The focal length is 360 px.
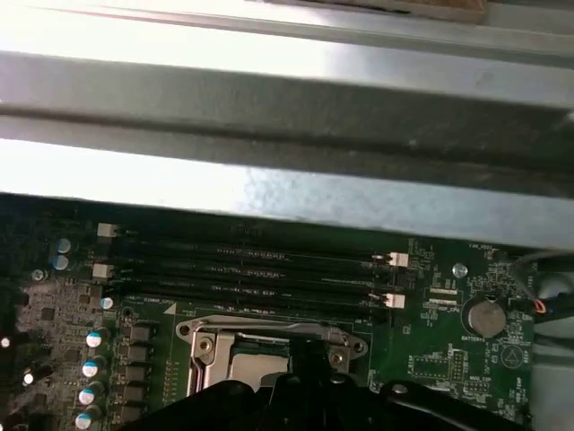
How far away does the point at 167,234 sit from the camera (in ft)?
0.633

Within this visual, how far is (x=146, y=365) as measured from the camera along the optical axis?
0.185 meters

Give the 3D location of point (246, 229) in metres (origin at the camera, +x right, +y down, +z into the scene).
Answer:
(-0.021, 0.005, 0.194)

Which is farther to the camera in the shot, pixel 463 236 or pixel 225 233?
pixel 225 233

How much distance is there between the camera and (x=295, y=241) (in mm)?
193

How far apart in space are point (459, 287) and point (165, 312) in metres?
0.161

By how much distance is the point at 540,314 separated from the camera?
204 millimetres

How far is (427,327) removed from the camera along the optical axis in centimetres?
19.3

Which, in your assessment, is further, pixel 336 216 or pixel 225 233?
pixel 225 233

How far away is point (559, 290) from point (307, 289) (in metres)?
0.152

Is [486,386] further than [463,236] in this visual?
Yes

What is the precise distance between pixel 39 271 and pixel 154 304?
2.51 inches

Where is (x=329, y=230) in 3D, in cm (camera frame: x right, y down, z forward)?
(2.4, 0.6, 19.4)

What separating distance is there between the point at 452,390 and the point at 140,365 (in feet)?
0.547

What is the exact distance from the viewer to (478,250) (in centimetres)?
19.6

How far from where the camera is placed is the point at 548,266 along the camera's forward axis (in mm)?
210

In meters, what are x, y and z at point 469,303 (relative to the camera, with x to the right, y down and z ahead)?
(0.100, 0.046, 0.191)

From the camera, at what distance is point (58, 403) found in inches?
7.35

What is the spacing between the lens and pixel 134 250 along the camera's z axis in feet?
0.622

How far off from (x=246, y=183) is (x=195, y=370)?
0.168 metres

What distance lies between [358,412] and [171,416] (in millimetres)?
48
